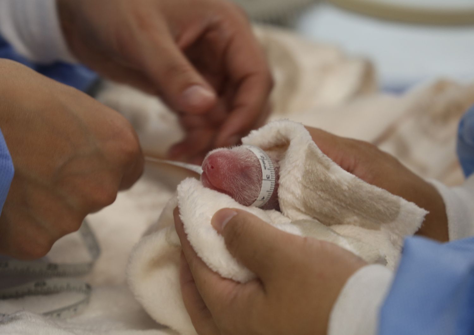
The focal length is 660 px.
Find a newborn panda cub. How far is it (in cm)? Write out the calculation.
Pixel: (238, 175)
Edges: (203, 160), (276, 193)
Span in pixels = sqrt((276 - 203)^2 + (193 - 160)^2) = 80 px
Physical span: about 4.4 cm
Distance from the camera = focal length * physical span / span in pixels = 660 * 4.4 / 80 = 36.3 cm
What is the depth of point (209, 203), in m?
0.35
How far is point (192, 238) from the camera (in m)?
0.35
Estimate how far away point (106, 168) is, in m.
0.41
